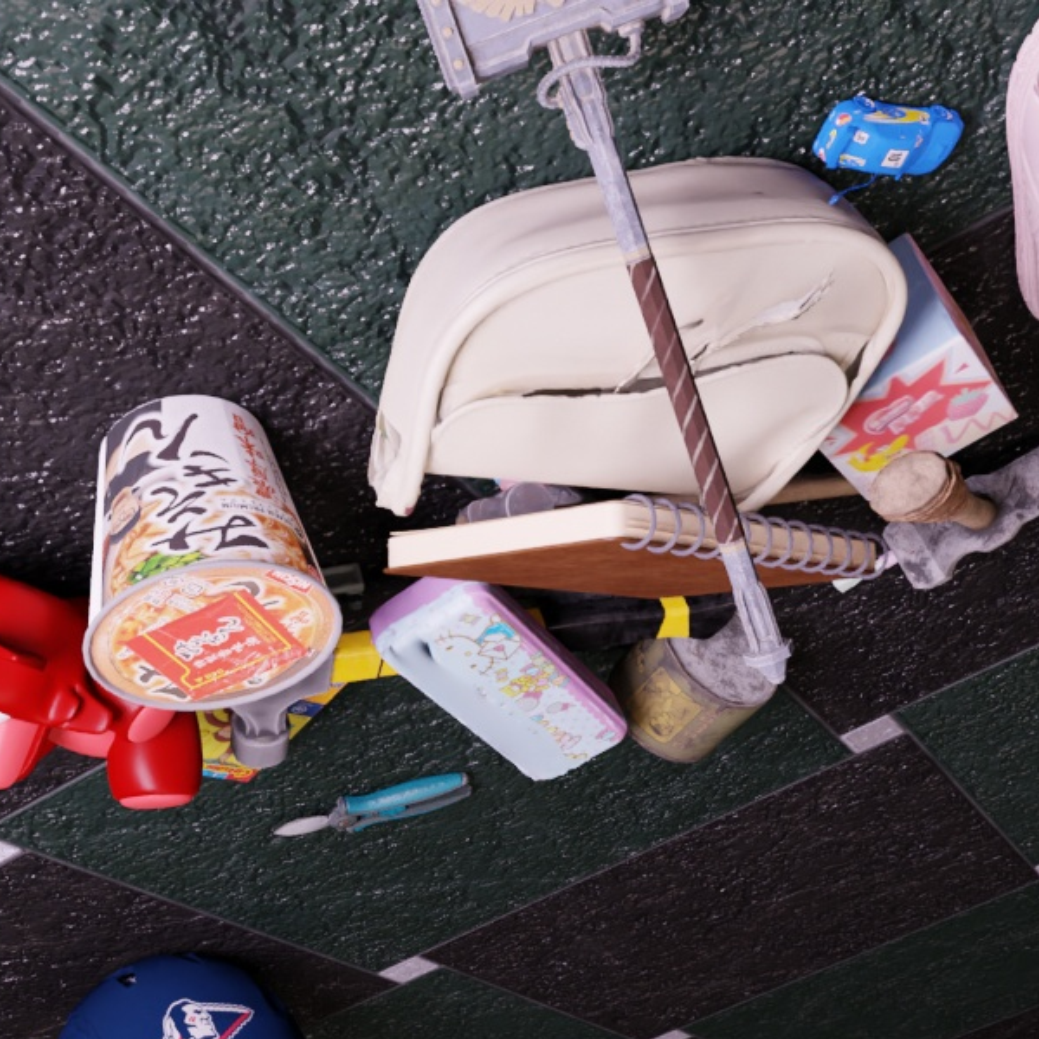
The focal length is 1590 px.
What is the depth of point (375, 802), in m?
1.190
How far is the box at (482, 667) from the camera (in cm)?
94.0
